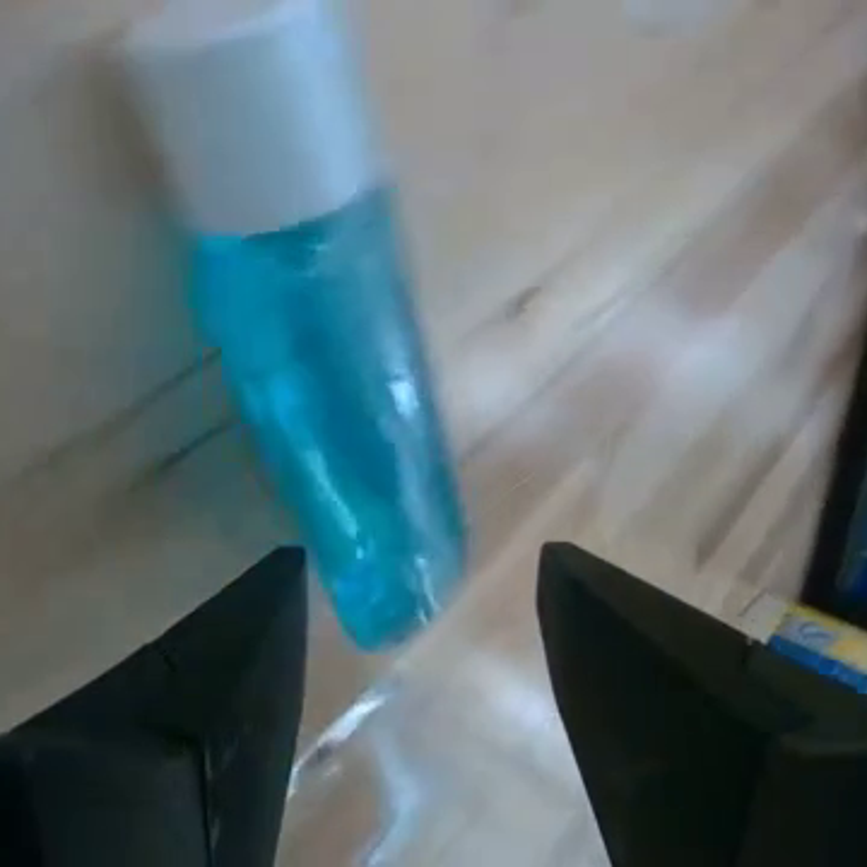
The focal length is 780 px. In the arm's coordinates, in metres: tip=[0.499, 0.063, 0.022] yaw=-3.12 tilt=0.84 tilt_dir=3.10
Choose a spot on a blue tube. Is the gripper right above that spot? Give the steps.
Blue tube: pixel (316, 434)
Spot straight below the gripper: (395, 559)
Gap right in the picture ~ -0.010 m
Gap up in the picture ~ 0.021 m
Picture right, in the arm's axes = (cos(yaw), sin(yaw)) = (cos(-3.12), sin(-3.12)) = (-1.000, -0.022)
Picture up, in the arm's axes = (-sin(yaw), cos(yaw)) = (0.022, -1.000)
Move = gap right * picture right + gap up * picture up = -0.010 * (-1.000, -0.022) + 0.021 * (0.022, -1.000) = (0.010, -0.021) m
Goal = tip + move = (0.499, 0.063) + (0.010, -0.021) = (0.509, 0.042) m
Length of the move = sqrt(0.010**2 + (-0.021)**2) = 0.023 m
Lined up (within 0.02 m)? 0.023 >= 0.02, so no
